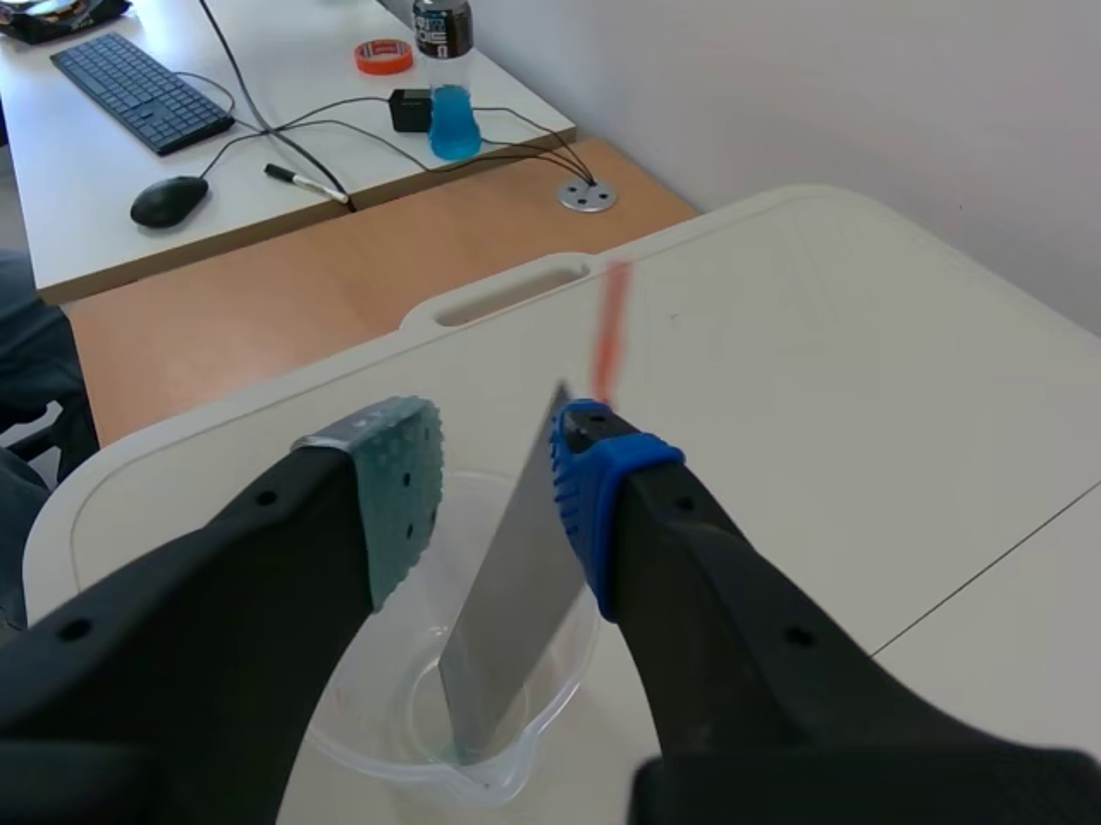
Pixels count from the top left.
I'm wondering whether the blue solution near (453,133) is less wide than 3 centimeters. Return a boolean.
False
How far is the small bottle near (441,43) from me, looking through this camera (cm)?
That's 77.8 centimeters.
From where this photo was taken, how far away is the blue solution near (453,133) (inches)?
About 34.5 inches from the camera.
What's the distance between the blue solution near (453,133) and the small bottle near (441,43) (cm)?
Around 11.8 centimeters.
